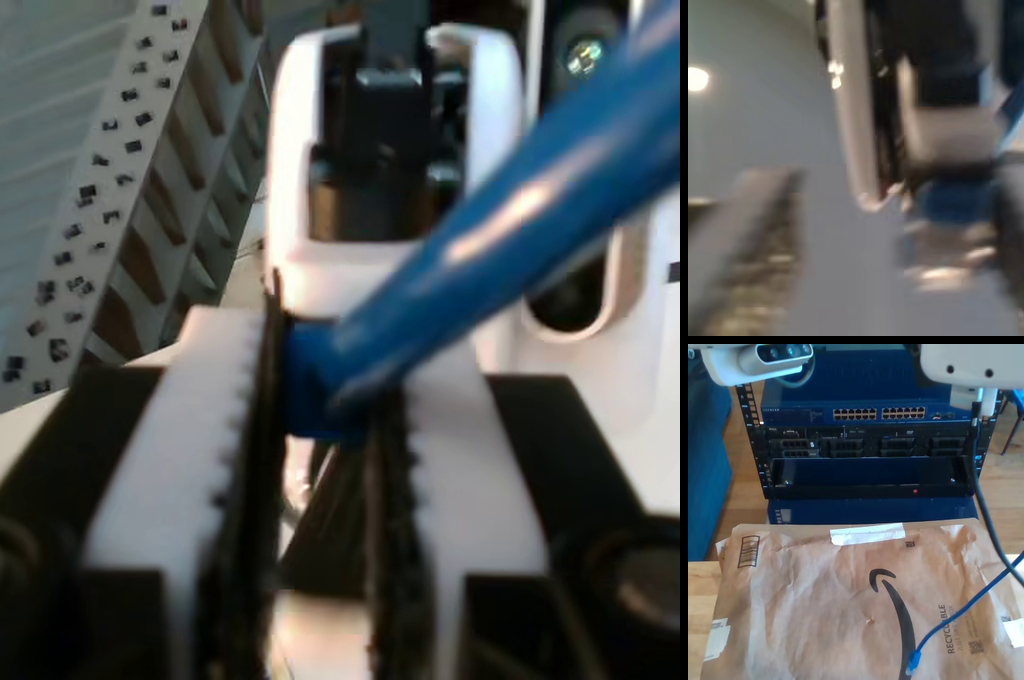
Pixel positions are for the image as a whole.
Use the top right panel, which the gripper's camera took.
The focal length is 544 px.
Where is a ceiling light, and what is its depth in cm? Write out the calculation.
Position in the image: (691, 76)
Edges: (691, 66), (691, 92)
Size in the image = 92 - 66 = 26 px
Physical size ≈ 9.2 cm
Distance = focal length * physical size / size in the image = 544 * 9.2 / 26 = 192.5 cm
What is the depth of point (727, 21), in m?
2.04
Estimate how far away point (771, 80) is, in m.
2.05
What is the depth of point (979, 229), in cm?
10.3
